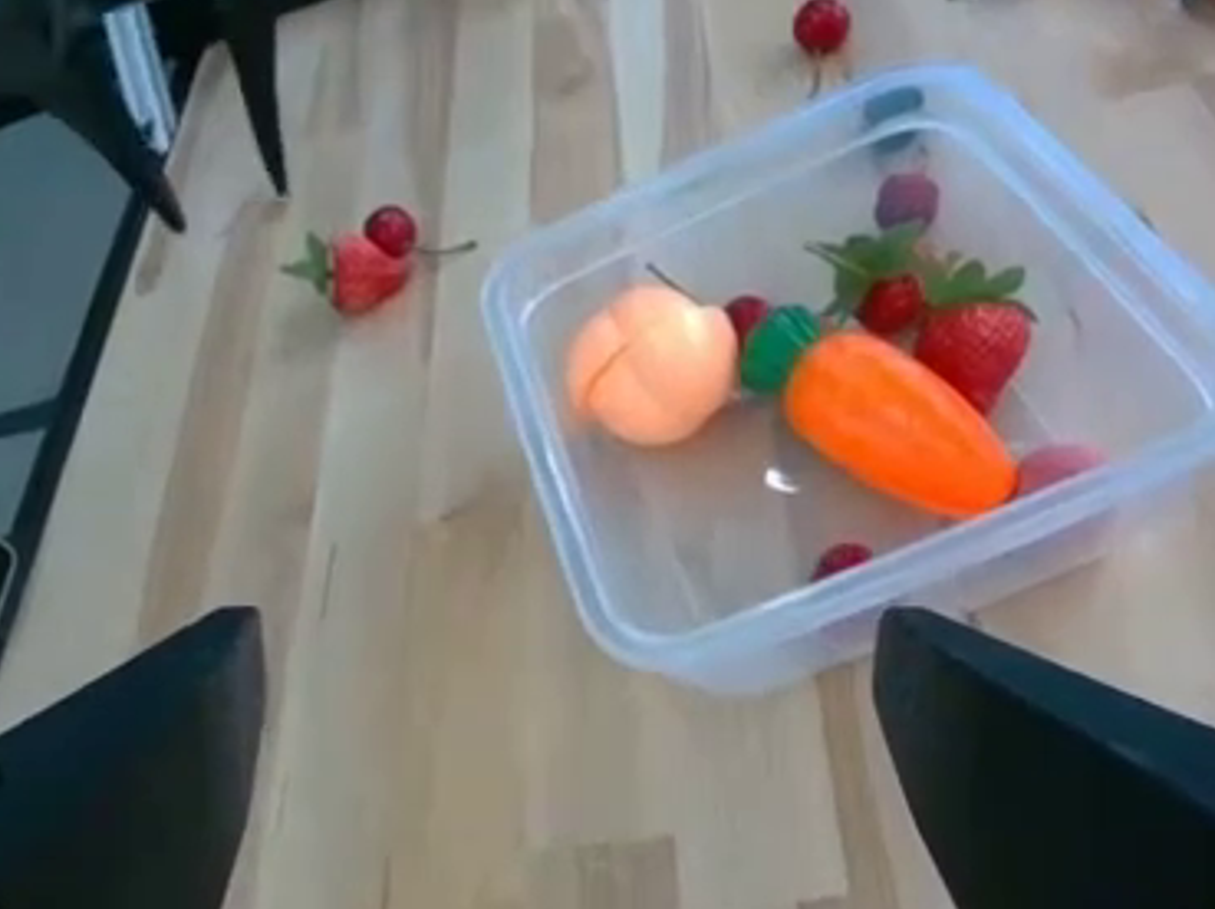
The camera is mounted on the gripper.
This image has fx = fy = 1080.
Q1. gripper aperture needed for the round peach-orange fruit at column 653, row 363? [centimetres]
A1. 5.5 cm

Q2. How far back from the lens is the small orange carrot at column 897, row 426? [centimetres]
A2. 29.9 cm

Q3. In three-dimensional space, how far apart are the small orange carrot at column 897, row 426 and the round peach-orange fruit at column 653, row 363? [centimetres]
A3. 7.6 cm

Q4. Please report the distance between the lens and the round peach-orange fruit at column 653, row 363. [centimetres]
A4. 33.6 cm

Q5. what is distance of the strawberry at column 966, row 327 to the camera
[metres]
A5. 0.317 m

